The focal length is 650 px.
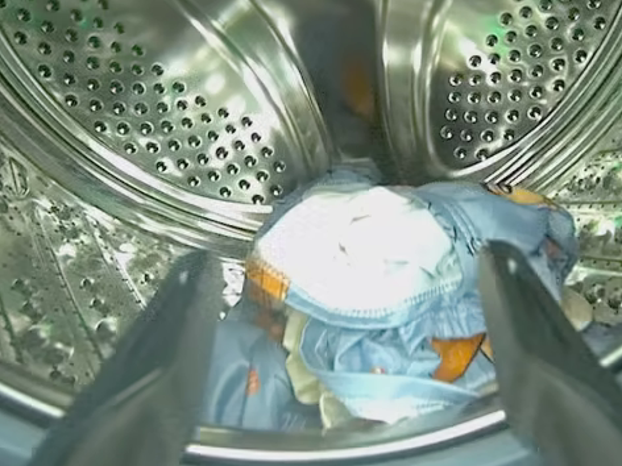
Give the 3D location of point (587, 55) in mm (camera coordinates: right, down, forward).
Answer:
(179, -114, 397)

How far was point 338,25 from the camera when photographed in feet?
1.339

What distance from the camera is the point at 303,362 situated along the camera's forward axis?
0.279 meters

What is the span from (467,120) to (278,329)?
0.740ft

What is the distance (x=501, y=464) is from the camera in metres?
0.230

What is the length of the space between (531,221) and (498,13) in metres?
0.198

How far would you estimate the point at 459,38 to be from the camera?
41.2 centimetres

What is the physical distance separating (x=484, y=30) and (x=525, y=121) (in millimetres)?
71

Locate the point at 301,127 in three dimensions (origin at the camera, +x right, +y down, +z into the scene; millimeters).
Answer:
(-7, -72, 440)

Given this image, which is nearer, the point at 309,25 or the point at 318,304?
the point at 318,304

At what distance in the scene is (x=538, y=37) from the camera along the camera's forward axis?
0.405m

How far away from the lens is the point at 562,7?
39.0 centimetres

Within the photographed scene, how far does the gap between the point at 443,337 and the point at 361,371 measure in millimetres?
36

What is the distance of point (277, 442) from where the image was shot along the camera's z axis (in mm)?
258

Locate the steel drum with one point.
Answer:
[119, 58]

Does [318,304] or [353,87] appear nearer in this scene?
[318,304]

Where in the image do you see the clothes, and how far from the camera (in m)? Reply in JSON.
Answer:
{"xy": [384, 302], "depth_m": 0.268}

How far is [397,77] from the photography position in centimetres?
42.1
